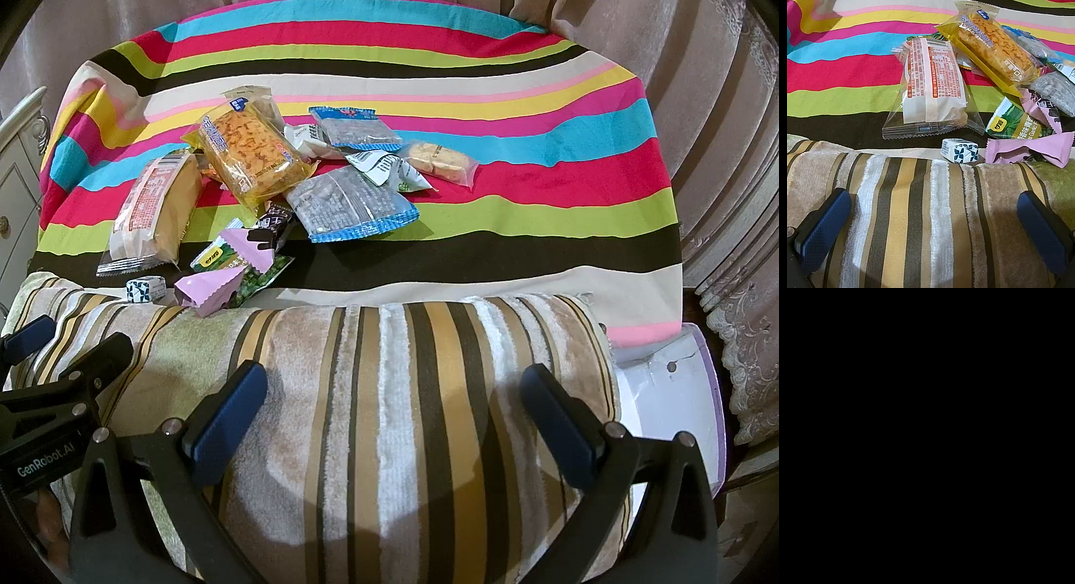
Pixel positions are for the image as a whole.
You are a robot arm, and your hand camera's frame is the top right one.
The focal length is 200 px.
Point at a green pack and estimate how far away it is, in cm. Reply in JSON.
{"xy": [1014, 127], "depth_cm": 17.9}
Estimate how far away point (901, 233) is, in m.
0.09
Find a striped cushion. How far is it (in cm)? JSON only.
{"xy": [905, 217], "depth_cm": 9.2}
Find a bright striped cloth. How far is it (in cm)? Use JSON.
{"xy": [861, 8], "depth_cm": 33.7}
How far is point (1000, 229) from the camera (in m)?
0.09
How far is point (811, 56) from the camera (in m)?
0.25
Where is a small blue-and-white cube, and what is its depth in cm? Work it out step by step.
Position in the image: (959, 150)
Edge pixels: (941, 150), (978, 150)
Apparent span = 978 - 941 = 37 px
True span ≈ 2.8 cm
Distance from the camera = focal length × true span / apparent span = 200 × 2.8 / 37 = 15.1 cm
